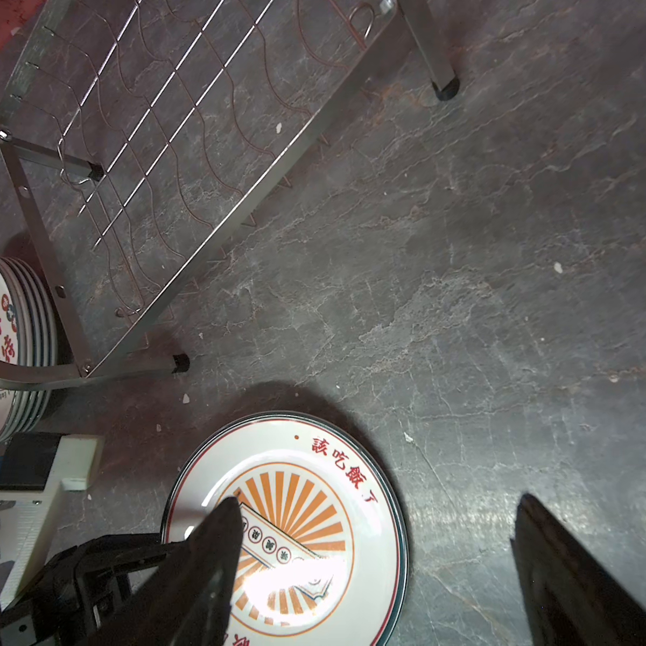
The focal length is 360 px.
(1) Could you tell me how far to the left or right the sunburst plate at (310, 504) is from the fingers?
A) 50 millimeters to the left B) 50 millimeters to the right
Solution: A
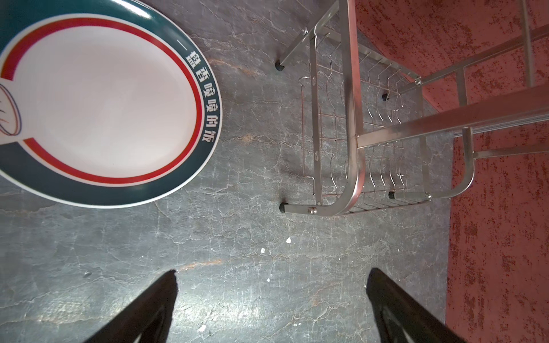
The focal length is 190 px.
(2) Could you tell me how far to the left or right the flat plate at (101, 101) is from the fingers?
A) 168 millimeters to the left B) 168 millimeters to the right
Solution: A
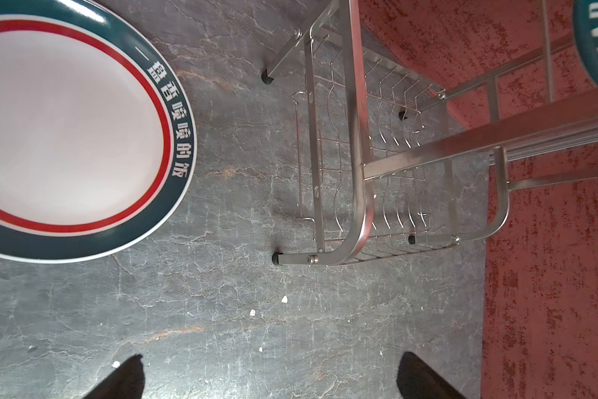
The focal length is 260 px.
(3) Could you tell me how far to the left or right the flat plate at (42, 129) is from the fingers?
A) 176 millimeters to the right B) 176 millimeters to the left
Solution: B
